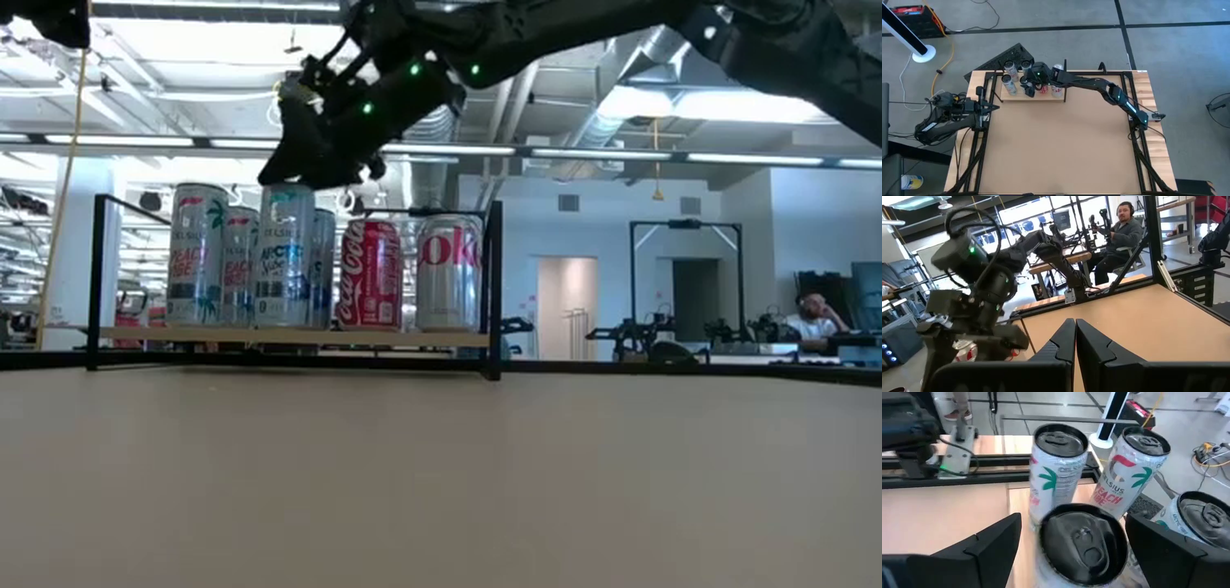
Operator: I'd like the distance from the camera to the silver-topped can seen at (1083, 544). Measure in inches.
Robot: 3.8 inches.
Operator: I'd like the distance from the camera to the point at (925, 522). Measure in inches.
Robot: 11.9 inches.
Operator: I'd like the distance from the camera to the point at (1089, 496). Measure in inches.
Robot: 13.1 inches.
Operator: I'd like the distance from the camera to the point at (975, 539). Measure in inches.
Robot: 2.8 inches.
Operator: I'd like the distance from the camera to the point at (1083, 554). Measure in inches.
Robot: 3.6 inches.
Operator: I'd like the distance from the camera to the point at (1103, 448). Measure in inches.
Robot: 79.1 inches.
Operator: Tell me the distance from the camera to the point at (1010, 401). Measure in inches.
Robot: 99.1 inches.
Operator: Would you say the point at (1176, 462) lies more than 160 inches from where the camera is?
Robot: No.
